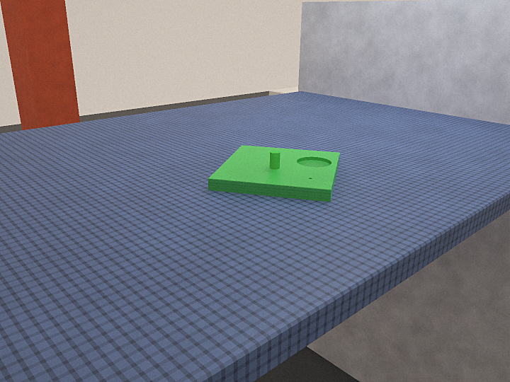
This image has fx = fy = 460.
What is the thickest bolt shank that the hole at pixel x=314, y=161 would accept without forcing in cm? Approximately 4.7 cm
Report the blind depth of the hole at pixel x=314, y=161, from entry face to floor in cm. Approximately 0.5 cm
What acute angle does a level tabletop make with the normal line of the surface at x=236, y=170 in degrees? Approximately 90°
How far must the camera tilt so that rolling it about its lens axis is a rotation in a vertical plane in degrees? Approximately 21°
